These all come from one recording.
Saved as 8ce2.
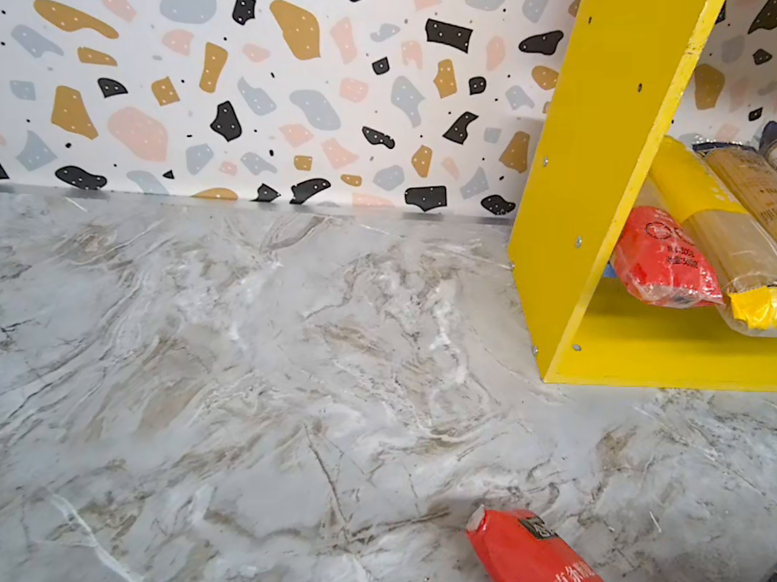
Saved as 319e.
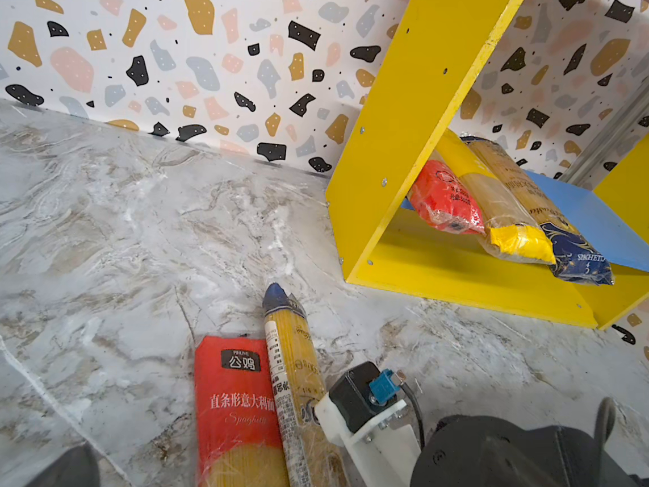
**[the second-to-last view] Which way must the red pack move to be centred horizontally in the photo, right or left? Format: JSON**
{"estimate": "left"}

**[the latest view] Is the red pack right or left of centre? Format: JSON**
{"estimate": "right"}

